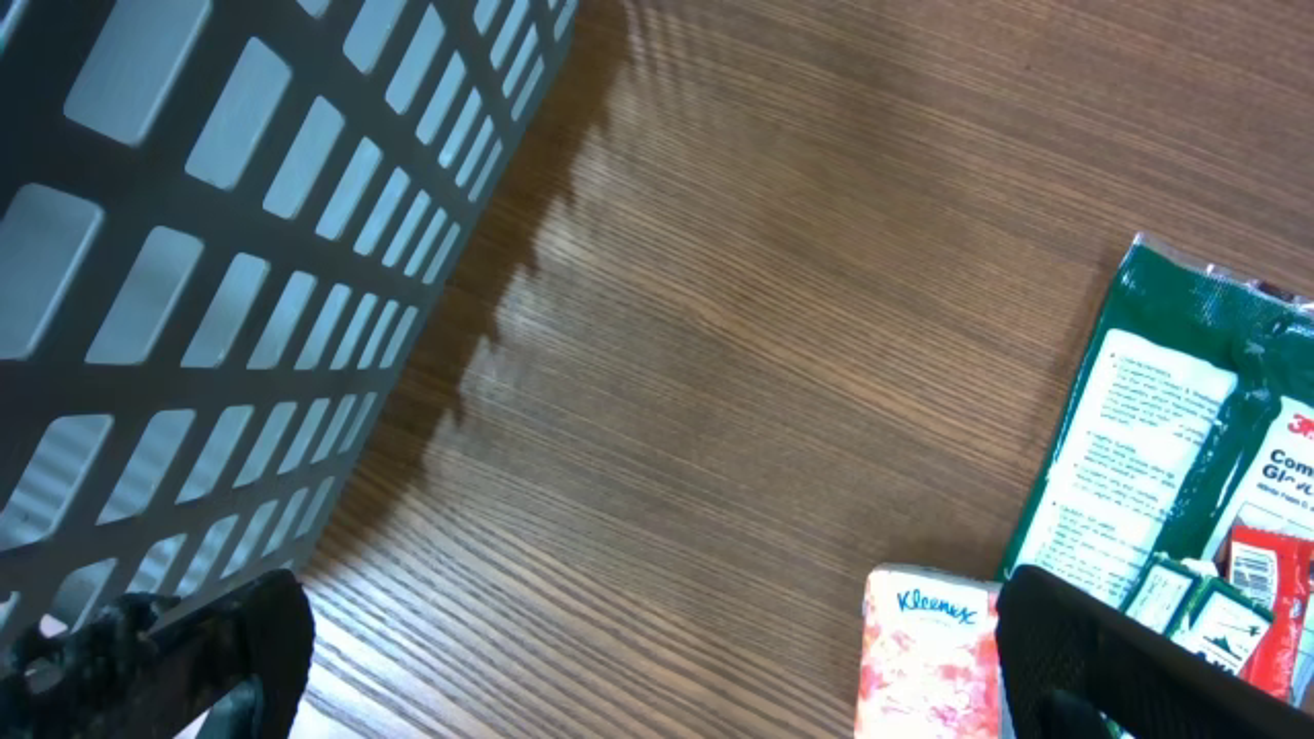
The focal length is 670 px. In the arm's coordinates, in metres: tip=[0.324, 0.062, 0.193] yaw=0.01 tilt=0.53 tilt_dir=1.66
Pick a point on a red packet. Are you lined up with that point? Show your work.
Red packet: pixel (1269, 555)
Going straight down, the gripper lands at: (676, 481)
Offset right in the image: about 0.241 m
Offset up in the image: about -0.025 m
Image right, in the arm's axes = (cos(yaw), sin(yaw)) = (cos(0.01), sin(0.01)) = (1.000, 0.010)
Image up, in the arm's axes = (-sin(yaw), cos(yaw)) = (-0.010, 1.000)
Move = offset right * image right + offset up * image up = 0.241 * (1.000, 0.010) + (-0.025) * (-0.010, 1.000) = (0.241, -0.023) m
New position = tip + move = (0.324, 0.062) + (0.241, -0.023) = (0.565, 0.039) m
Distance to move = sqrt(0.241^2 + (-0.023)^2) = 0.242 m
Lined up (within 0.02 m)? 0.242 >= 0.02, so no
